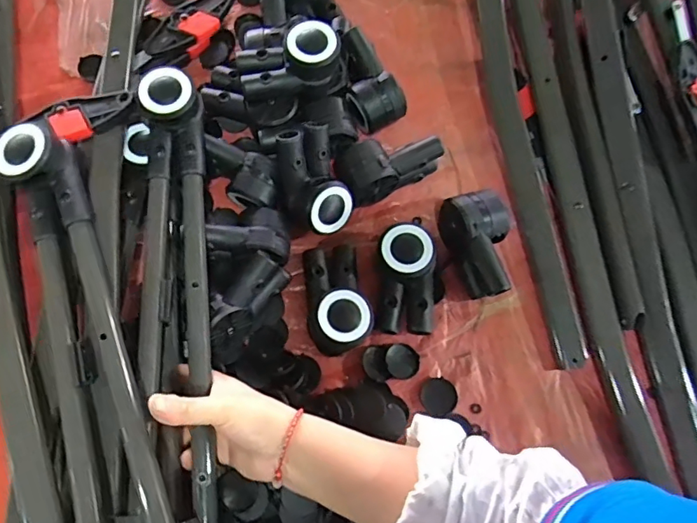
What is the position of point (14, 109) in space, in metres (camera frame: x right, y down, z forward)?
(-0.371, -0.169, 0.520)

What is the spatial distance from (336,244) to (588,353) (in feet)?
0.895

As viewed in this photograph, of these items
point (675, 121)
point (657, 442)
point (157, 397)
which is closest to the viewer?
point (157, 397)

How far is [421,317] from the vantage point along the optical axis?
0.504 m

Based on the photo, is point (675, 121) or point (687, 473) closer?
point (687, 473)

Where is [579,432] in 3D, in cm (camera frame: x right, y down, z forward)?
(21.9, 16.4, 52.2)

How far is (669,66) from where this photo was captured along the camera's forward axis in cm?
58.3

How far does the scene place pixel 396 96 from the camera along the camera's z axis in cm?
52.6

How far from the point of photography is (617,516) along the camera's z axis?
0.325 metres

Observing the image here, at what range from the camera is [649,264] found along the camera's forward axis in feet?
1.773

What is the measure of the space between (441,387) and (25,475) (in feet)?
1.201

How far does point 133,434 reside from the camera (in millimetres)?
358

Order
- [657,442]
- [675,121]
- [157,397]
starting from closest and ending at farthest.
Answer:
1. [157,397]
2. [657,442]
3. [675,121]

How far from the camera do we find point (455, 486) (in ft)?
1.212

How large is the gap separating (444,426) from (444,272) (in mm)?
183

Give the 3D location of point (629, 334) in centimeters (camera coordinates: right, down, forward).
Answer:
(27.5, 7.1, 53.9)

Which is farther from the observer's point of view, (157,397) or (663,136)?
(663,136)

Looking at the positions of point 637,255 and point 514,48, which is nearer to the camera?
point 637,255

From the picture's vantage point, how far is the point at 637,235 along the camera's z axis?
546 mm

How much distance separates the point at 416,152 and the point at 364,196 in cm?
6.7

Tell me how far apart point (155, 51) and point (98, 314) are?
0.301m

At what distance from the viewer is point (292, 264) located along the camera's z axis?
21.01 inches

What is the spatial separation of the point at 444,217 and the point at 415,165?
60mm
